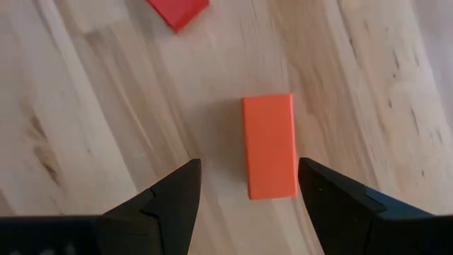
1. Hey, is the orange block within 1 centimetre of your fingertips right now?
no
